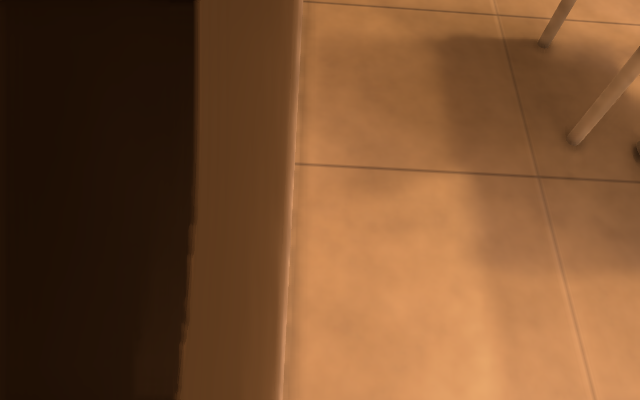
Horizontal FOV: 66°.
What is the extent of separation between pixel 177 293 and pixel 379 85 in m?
1.07

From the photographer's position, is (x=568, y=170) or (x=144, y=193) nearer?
(x=144, y=193)

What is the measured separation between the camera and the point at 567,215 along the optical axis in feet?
3.82

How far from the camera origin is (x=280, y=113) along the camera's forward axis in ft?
0.34

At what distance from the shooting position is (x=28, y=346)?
16.0 centimetres

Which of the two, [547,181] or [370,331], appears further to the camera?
[547,181]

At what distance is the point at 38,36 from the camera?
15.7 centimetres

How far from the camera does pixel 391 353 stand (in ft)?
3.18

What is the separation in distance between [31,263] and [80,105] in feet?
0.21

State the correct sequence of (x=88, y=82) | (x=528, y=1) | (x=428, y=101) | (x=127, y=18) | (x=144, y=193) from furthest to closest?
(x=528, y=1) → (x=428, y=101) → (x=144, y=193) → (x=127, y=18) → (x=88, y=82)

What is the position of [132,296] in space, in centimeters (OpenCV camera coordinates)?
(-10.0, 5.2, 26.3)

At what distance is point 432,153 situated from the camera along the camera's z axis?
1.23 metres

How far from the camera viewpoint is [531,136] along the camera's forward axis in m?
1.28

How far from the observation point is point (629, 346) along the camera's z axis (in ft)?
3.32

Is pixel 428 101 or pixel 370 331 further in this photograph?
pixel 428 101

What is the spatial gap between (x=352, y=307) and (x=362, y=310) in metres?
0.02

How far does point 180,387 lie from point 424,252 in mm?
1101

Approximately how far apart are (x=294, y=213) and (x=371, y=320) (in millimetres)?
292

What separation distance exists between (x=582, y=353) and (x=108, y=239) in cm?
103.7

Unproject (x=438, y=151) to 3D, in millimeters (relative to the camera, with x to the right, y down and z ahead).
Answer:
(297, -122, 1235)

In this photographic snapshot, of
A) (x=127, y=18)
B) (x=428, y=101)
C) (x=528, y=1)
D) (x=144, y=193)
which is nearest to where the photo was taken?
(x=127, y=18)

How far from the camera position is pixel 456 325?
1009mm

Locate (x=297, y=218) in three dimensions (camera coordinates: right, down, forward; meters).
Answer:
(-0.051, 0.042, 1.110)
